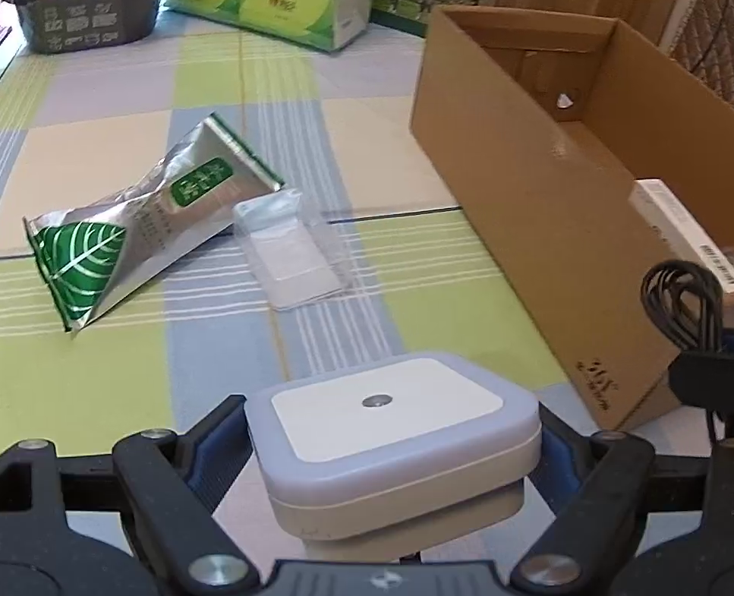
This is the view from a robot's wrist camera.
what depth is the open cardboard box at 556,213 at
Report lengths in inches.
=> 12.9 inches
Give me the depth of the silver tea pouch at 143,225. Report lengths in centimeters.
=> 34.6 centimeters
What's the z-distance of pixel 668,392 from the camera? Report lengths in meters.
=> 0.294 meters
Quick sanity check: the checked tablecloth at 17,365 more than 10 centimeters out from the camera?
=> yes
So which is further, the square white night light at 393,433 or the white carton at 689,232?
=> the white carton
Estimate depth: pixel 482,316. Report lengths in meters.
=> 0.381 meters
